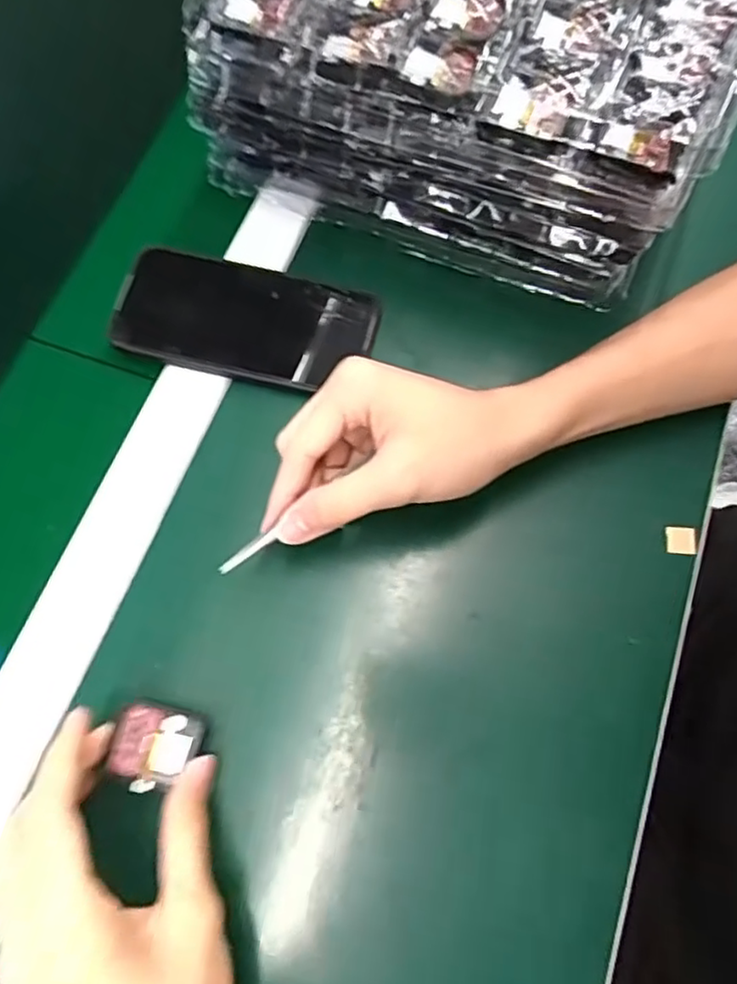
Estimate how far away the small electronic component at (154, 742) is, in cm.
32.6
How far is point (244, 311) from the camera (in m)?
0.414
